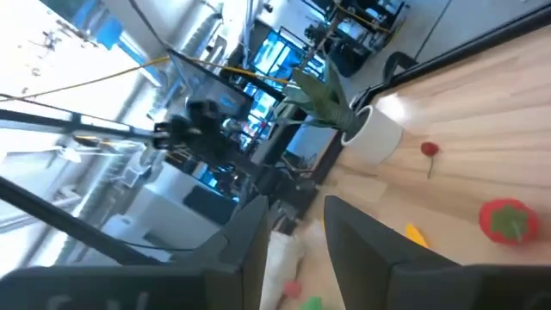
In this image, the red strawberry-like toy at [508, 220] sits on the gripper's right.
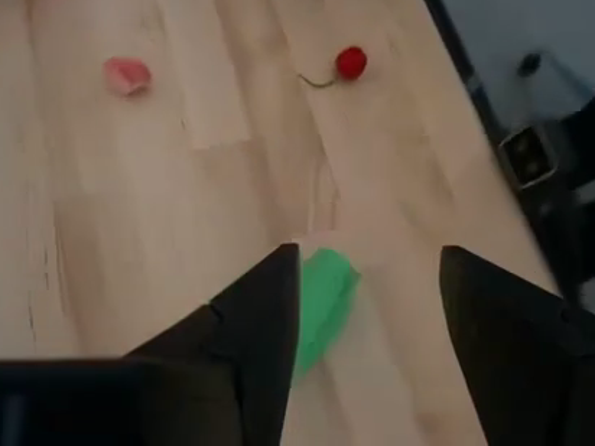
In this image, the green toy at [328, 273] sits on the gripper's left.
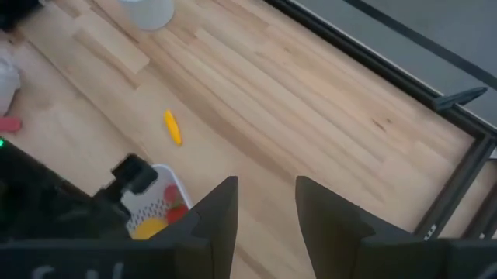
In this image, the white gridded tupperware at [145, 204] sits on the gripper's left.
